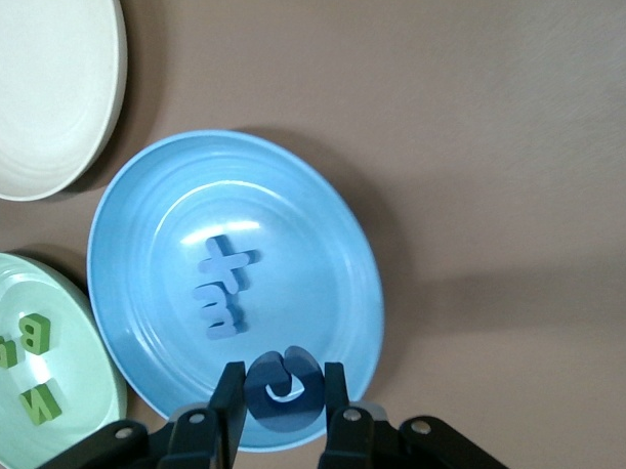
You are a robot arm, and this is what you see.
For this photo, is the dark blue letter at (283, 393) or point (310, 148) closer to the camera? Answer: dark blue letter at (283, 393)
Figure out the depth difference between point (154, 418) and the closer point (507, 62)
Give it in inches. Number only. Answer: 5.0
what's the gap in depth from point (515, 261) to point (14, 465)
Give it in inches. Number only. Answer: 6.0
